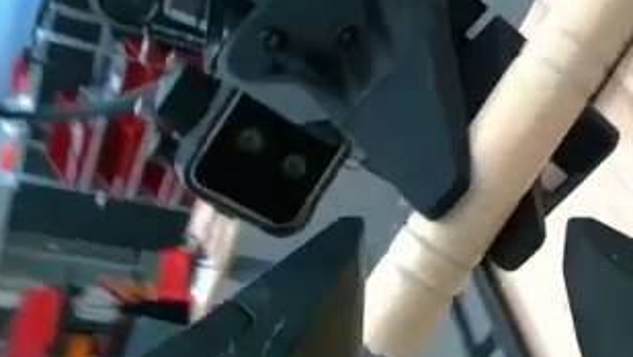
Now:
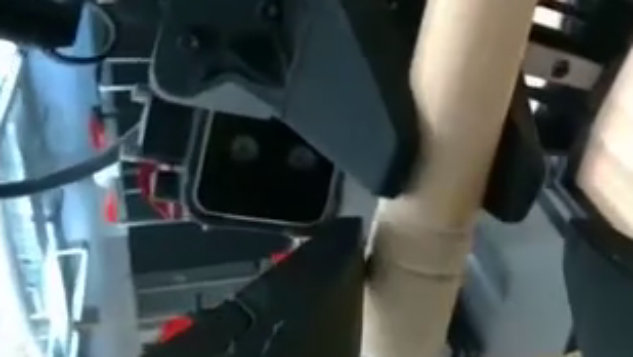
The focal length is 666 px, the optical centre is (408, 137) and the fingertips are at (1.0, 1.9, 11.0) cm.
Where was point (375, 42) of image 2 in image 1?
[451, 96]
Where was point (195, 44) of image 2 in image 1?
[273, 42]
